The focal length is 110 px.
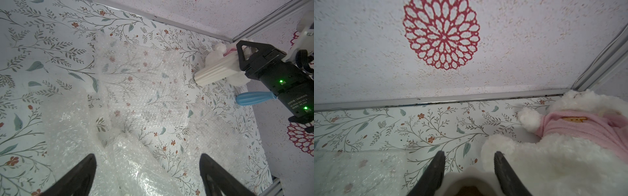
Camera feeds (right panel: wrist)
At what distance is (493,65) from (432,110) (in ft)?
0.72

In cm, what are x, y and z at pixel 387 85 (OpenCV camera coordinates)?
(-25.6, -3.0, 34.4)

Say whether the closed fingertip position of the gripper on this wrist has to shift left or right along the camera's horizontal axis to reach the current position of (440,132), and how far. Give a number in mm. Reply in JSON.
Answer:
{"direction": "left", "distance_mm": 75}

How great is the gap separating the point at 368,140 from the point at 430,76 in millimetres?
217

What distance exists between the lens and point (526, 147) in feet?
0.66

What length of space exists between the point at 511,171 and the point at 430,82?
1.087ft

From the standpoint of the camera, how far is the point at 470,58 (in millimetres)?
305

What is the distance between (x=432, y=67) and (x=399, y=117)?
161 mm

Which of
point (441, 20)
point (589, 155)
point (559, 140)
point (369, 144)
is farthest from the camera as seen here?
point (369, 144)

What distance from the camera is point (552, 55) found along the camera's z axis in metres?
0.32

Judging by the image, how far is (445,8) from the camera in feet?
0.72

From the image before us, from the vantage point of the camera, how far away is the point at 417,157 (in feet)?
0.81

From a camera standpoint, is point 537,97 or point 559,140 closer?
point 559,140

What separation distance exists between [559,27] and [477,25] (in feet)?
0.66

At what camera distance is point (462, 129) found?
29.2 centimetres

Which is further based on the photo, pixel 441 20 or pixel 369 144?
pixel 369 144

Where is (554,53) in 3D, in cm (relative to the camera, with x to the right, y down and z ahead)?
(24.1, -11.4, 31.2)

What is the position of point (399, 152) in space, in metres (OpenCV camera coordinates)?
(-0.162, 0.123, 0.255)

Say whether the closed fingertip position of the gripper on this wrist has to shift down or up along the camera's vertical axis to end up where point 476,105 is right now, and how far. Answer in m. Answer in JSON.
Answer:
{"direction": "up", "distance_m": 0.024}

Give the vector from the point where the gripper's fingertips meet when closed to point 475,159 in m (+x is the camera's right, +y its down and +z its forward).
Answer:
(0.012, 0.083, 0.153)

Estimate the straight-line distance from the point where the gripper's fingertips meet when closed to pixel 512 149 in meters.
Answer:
0.13

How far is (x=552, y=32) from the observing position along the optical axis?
270mm

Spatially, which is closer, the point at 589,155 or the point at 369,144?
the point at 589,155

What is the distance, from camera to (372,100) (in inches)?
14.68

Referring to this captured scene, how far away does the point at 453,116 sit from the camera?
31.7cm

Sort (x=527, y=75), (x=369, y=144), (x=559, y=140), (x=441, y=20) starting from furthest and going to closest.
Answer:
(x=527, y=75) → (x=369, y=144) → (x=441, y=20) → (x=559, y=140)

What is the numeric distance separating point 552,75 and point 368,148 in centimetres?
56.6
